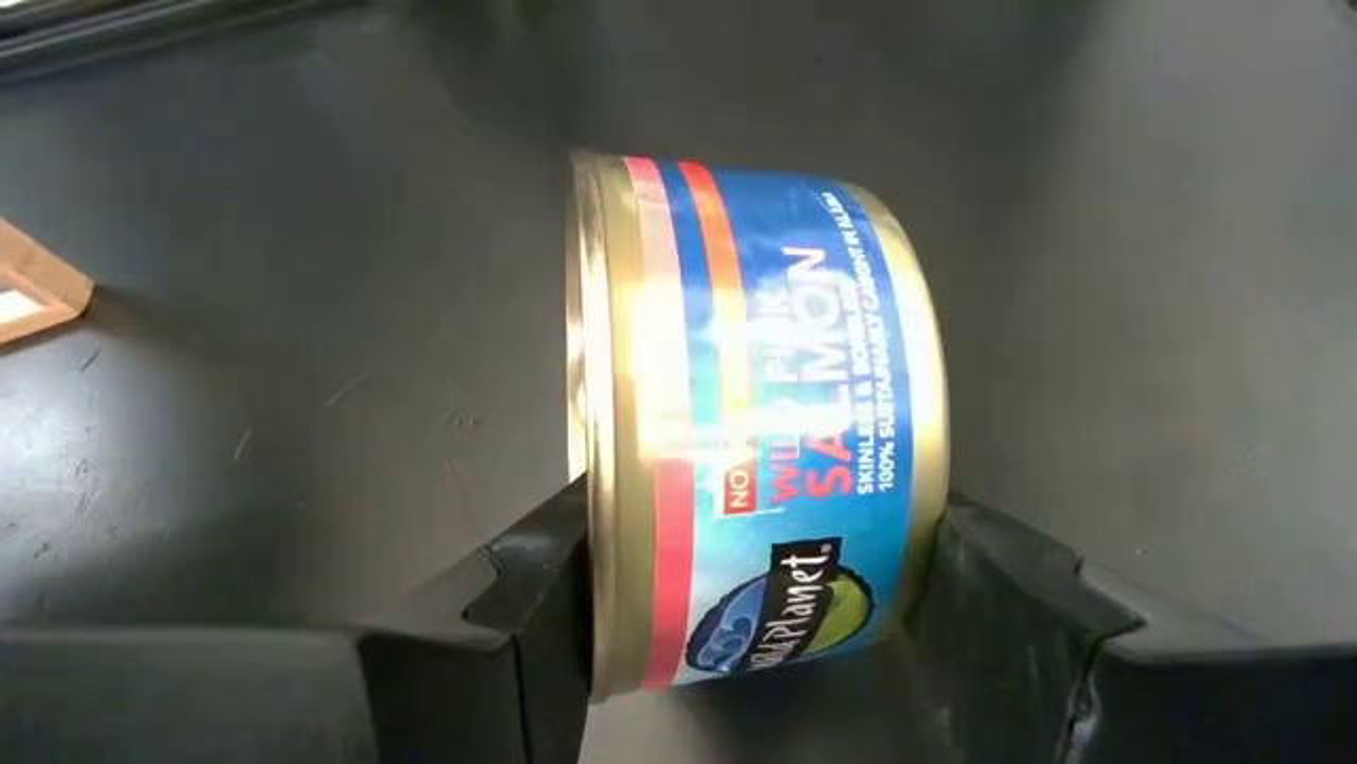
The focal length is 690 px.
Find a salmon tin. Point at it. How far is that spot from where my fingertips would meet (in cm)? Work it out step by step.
Where the fingertips would meet: pixel (748, 509), depth ≈ 11.0 cm
Salmon tin: pixel (755, 404), depth ≈ 7.8 cm
Forward = object depth - fingertip depth = 7.8 - 11.0 = -3.2 cm
Right of the fingertips ≈ -0.2 cm
Down from the fingertips ≈ -1.7 cm
Distance = sqrt(forward^2 + right^2 + down^2) = sqrt((-3.2)^2 + (-0.2)^2 + (-1.7)^2) = 3.6 cm
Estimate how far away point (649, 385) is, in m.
0.076
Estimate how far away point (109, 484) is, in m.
0.224
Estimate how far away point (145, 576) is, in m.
0.200
